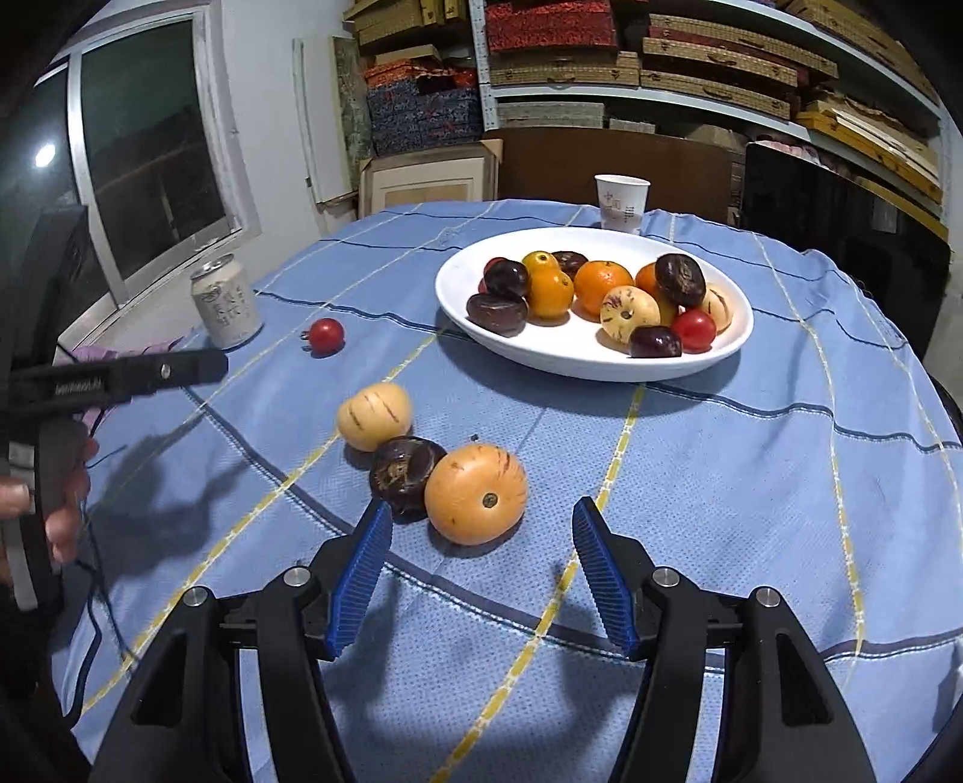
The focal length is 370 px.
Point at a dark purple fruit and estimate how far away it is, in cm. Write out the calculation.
Position in the image: (503, 316)
Endpoints: (466, 311), (526, 318)
Apparent size = √((526 − 466)² + (318 − 311)²) = 60 px
Real size ≈ 4.2 cm
Depth = focal length × real size ÷ apparent size = 370 × 4.2 ÷ 60 = 25.9 cm
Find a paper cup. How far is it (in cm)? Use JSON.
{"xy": [623, 197], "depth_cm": 38.6}
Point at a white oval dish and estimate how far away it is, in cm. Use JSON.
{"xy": [600, 362], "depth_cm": 18.4}
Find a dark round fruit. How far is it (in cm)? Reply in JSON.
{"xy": [680, 278], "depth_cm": 21.5}
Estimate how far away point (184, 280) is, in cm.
90.4
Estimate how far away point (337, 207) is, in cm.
137.3
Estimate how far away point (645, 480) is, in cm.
17.2
